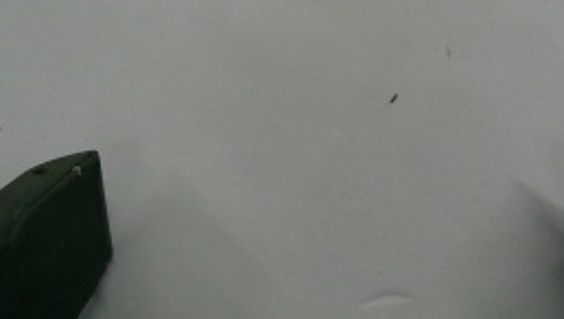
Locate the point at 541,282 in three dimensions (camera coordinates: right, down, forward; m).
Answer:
(0.051, 0.024, 0.092)

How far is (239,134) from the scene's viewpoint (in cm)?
10.7

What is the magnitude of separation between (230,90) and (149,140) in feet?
0.071

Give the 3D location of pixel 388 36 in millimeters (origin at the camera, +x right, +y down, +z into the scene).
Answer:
(27, -31, 118)

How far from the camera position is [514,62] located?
0.114m

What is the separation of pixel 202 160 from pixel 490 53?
0.245ft

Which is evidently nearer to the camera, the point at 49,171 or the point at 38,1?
the point at 49,171

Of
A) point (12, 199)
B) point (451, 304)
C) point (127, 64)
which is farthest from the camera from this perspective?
point (127, 64)

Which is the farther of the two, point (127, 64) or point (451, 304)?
point (127, 64)

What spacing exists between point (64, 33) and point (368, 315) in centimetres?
9.8

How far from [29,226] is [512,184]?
0.298 ft

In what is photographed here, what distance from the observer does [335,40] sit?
0.385 feet

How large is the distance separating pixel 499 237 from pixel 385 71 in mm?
45

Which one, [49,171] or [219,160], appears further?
[219,160]

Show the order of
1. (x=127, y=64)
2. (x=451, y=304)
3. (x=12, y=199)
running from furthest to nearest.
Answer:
(x=127, y=64) > (x=451, y=304) > (x=12, y=199)

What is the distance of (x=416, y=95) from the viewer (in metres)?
0.110

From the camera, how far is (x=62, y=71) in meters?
0.115

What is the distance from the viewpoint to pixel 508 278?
9.3cm

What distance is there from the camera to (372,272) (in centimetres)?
9.4

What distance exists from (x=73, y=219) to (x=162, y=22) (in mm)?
64

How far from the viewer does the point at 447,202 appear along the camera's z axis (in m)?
0.099

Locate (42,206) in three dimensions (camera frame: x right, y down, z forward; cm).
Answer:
(-3.3, 0.7, 6.8)

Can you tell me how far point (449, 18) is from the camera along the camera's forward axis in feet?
0.392
